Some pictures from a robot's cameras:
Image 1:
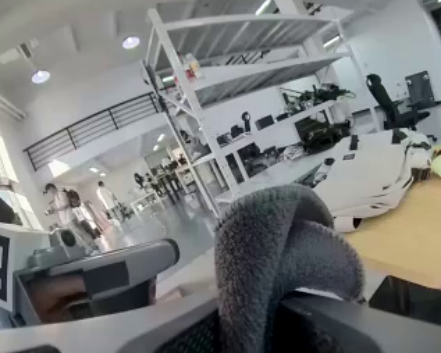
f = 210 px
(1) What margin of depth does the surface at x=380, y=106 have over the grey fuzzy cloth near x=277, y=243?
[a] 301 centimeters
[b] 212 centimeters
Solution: b
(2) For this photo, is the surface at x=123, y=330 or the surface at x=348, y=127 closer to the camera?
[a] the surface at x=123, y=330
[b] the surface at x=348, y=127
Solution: a
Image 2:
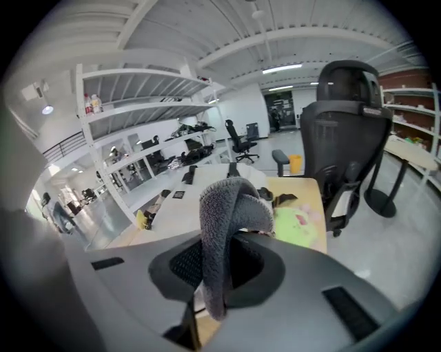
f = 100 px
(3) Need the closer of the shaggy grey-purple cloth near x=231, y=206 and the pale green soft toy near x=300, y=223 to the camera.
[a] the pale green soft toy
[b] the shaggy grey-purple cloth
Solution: b
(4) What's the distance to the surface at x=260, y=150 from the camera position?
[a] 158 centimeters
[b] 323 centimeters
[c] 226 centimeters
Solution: b
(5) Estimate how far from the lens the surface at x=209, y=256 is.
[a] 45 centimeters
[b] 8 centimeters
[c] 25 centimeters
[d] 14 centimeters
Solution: b
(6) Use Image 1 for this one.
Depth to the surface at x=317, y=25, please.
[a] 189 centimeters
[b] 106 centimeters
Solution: a
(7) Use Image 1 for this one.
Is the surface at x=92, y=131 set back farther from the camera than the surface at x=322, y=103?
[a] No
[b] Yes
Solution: b
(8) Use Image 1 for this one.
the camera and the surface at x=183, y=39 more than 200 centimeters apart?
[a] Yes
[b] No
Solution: b
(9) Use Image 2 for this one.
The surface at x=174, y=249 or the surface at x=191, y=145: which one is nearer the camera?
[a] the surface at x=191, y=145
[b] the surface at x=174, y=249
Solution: b
